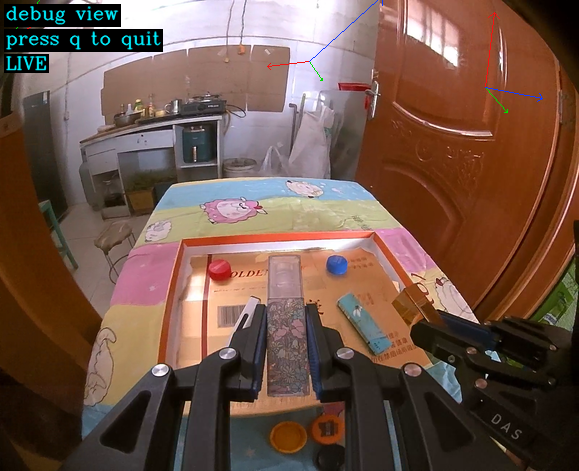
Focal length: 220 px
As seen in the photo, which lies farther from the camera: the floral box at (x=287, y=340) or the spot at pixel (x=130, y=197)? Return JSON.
{"estimate": "spot at pixel (x=130, y=197)"}
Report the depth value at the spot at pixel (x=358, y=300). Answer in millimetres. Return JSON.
{"estimate_mm": 249}
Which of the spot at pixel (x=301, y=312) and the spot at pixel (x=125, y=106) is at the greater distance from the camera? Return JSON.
{"estimate": "spot at pixel (x=125, y=106)"}
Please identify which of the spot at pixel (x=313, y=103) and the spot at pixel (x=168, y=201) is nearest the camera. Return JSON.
{"estimate": "spot at pixel (x=168, y=201)"}
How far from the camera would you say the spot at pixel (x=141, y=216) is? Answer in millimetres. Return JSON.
{"estimate_mm": 1539}
